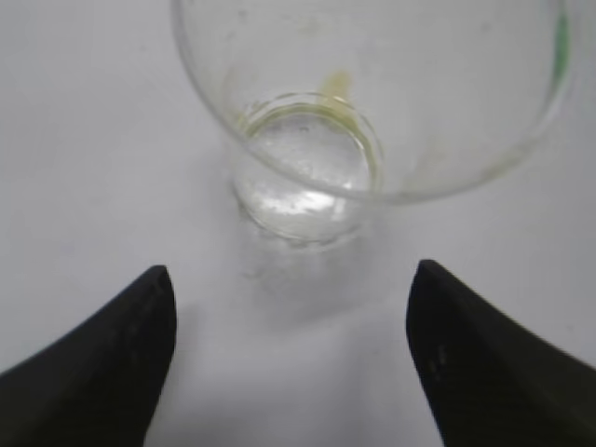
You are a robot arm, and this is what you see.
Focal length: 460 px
A string stretched from the spot at (x=148, y=280) to the spot at (x=157, y=171) would measure 2.7 in.
The spot at (x=148, y=280) appears at a camera distance of 4.1 in.
The segment joining the spot at (x=260, y=290) and the spot at (x=142, y=305) has a length of 2.6 in.
The spot at (x=157, y=171) lies at roughly 6.4 in from the camera.
From the lens, the spot at (x=309, y=123) is about 6.9 in away.
Weighing the spot at (x=260, y=290) against the spot at (x=576, y=113) for camera distance, the nearer is the spot at (x=260, y=290).
Comparing the spot at (x=142, y=305) with the spot at (x=216, y=197), the nearer to the camera is the spot at (x=142, y=305).
